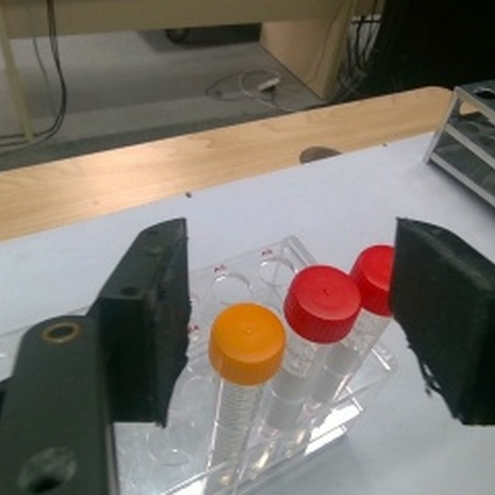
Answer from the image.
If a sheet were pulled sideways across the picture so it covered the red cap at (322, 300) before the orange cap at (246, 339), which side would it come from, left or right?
right
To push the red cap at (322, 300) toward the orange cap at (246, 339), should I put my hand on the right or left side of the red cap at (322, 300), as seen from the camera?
right
